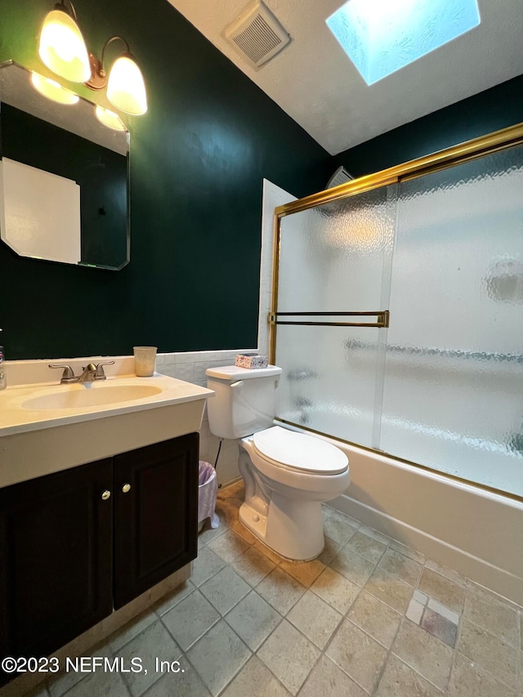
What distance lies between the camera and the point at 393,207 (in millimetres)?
1510

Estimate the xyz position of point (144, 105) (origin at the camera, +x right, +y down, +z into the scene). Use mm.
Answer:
(-480, -994, 1109)

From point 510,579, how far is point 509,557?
79 millimetres

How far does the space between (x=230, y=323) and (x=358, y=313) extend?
77 cm

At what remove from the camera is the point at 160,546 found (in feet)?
2.94

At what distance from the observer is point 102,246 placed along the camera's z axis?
3.60ft

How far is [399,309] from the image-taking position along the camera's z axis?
1.59m

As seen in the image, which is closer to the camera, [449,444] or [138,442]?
[138,442]

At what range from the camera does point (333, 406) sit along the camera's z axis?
70.2 inches

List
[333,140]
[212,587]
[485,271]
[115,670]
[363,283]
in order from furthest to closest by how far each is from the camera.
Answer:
1. [333,140]
2. [363,283]
3. [485,271]
4. [212,587]
5. [115,670]

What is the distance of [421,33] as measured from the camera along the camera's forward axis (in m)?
1.35

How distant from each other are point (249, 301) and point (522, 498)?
1573mm

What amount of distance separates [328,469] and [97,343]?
3.50 feet

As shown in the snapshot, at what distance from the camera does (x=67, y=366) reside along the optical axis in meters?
1.01

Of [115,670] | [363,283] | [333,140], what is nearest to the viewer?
[115,670]

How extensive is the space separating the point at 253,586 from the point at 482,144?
206 centimetres

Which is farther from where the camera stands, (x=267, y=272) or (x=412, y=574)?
(x=267, y=272)

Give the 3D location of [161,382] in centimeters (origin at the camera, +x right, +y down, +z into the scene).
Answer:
(-40, 13, 107)

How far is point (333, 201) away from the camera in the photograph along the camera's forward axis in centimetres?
172

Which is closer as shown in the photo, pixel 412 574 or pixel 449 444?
pixel 412 574

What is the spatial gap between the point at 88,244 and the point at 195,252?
49 cm

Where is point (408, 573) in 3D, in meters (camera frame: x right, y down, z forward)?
(0.62, 0.95, 1.14)

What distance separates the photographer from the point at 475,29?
49.3 inches
